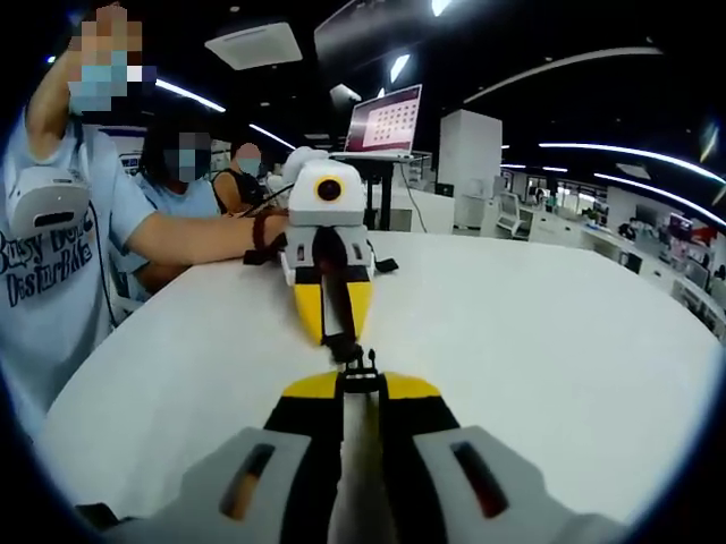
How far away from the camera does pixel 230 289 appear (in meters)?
0.246

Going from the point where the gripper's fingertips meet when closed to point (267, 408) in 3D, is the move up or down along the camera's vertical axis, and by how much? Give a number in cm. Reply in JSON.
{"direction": "down", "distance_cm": 2.4}

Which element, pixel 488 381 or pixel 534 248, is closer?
pixel 488 381

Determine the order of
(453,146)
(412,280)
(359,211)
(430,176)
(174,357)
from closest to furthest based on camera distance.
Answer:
1. (174,357)
2. (359,211)
3. (412,280)
4. (453,146)
5. (430,176)

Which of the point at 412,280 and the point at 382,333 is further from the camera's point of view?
the point at 412,280

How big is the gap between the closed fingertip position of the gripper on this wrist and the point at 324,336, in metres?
0.062

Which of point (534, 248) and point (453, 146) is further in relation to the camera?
point (453, 146)

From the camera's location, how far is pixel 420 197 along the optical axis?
1.860 meters

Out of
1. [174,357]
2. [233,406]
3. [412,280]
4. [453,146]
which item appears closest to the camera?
[233,406]

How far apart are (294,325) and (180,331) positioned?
0.109 m

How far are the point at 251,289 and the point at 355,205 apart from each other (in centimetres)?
14.9

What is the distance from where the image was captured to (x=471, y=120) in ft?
11.989

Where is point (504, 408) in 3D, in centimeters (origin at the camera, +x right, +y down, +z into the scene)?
(8.8, 8.6, 11.1)

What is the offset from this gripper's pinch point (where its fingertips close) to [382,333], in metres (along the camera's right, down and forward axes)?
(0.005, -0.004, 0.063)

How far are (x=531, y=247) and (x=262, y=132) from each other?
6049 millimetres

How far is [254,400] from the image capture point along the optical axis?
116 millimetres

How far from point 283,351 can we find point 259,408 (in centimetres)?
5.4

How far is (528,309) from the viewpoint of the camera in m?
0.223

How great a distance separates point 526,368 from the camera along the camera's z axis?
14.0 cm

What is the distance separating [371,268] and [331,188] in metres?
0.080

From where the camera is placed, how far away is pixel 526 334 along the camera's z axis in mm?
181

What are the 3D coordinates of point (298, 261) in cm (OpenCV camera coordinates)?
(-5.5, -0.8, 20.1)

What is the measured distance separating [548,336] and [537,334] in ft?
0.049

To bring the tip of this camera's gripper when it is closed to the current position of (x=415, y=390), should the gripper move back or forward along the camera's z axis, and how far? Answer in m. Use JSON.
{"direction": "back", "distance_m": 0.034}

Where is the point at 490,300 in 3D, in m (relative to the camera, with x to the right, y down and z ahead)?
(0.146, 0.035, 0.244)

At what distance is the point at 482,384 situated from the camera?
133 millimetres

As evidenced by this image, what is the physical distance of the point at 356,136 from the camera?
776mm
